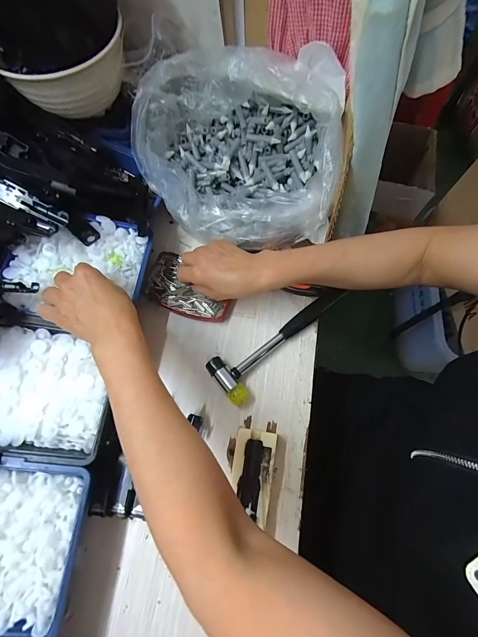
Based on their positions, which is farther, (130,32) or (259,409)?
(130,32)

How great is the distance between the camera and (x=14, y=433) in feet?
1.028

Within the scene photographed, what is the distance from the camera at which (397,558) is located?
17.07 inches

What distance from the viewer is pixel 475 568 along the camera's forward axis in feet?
0.514

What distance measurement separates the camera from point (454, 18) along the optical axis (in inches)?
11.35

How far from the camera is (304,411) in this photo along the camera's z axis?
360 mm

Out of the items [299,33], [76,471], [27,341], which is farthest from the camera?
[299,33]

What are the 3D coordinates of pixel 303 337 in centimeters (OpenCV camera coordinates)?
(8.6, 2.6, 39.0)

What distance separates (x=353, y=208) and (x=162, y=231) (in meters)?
0.293

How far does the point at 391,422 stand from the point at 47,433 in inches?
17.60

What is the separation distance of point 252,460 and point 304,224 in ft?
0.974

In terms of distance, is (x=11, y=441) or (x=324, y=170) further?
(x=324, y=170)

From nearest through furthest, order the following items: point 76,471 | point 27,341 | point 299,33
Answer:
point 76,471
point 27,341
point 299,33

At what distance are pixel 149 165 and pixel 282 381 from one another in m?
0.340

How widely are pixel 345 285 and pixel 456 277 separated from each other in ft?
0.371

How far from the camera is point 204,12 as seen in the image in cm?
39.0

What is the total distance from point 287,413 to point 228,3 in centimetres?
52.3

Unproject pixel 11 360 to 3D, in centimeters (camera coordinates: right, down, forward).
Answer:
(-24.9, 4.7, 33.0)

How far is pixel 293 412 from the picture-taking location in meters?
0.361

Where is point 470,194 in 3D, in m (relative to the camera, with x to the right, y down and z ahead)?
(0.575, -0.306, 0.724)

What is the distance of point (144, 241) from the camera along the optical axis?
38.9 cm

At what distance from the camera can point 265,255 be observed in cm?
35.4
